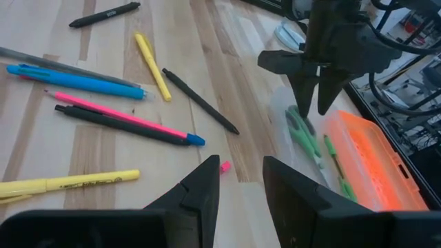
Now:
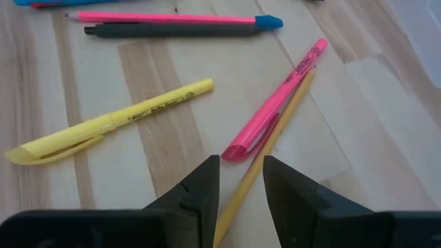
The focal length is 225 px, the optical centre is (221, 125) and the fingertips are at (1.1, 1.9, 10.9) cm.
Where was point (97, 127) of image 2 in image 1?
[29, 188]
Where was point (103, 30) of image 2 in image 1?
[70, 111]
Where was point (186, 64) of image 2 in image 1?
[125, 153]
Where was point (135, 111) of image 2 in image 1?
[68, 181]
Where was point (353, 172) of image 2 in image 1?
out of view
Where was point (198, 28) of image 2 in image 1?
[143, 130]
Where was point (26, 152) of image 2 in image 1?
out of view
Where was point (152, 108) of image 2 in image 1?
[84, 182]
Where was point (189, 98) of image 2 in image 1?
[116, 181]
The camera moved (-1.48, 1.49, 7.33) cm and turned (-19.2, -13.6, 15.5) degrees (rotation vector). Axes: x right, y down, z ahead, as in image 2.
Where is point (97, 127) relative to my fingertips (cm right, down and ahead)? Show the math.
In image 1: (29, 188)
Lens distortion: small
Corrected for the turn = (29, 188) rotated by (19.2, 13.6, -15.5) degrees = (124, 141)
Shift in x = 124 - 97 = 27 px
Pixels from centre = 124 - 221 = -97 px
Depth = (focal length * move right - pixels from centre * move ahead) / shift = (225 * (-1.48) - (-97) * 7.33) / 27 = (-333 - (-711.01)) / 27 = 378.01 / 27 = 14.0 cm
Right of the camera = (x - centre x) * depth / focal length = (97 - 221) * 14.0 / 225 = -7.7 cm
Down from the camera = (y - centre y) * depth / focal length = (127 - 125) * 14.0 / 225 = 0.1 cm
From the fingertips = (right, down, depth) - fingertips = (-7.7, 0.1, 14.0) - (1.1, 1.9, 10.9) = (-8.8, -1.8, 3.1) cm
Would the fingertips close on that exact spot? no
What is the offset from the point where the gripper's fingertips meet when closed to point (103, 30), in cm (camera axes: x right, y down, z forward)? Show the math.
In image 1: (70, 111)
Lens distortion: small
Corrected for the turn = (70, 111) rotated by (19.2, 13.6, -15.5) degrees = (125, 71)
Shift in y = 71 - 30 = 41 px
Pixels from centre = 71 - 125 = -54 px
Depth = (focal length * move down - pixels from centre * move ahead) / shift = (225 * 1.49 - (-54) * 7.33) / 41 = (335.25 - (-395.82)) / 41 = 731.07 / 41 = 17.8 cm
Right of the camera = (x - centre x) * depth / focal length = (103 - 221) * 17.8 / 225 = -9.3 cm
Down from the camera = (y - centre y) * depth / focal length = (30 - 125) * 17.8 / 225 = -7.5 cm
From the fingertips = (right, down, depth) - fingertips = (-9.3, -7.5, 17.8) - (1.1, 1.9, 10.9) = (-10.4, -9.4, 6.9) cm
Would the fingertips close on that exact spot? no
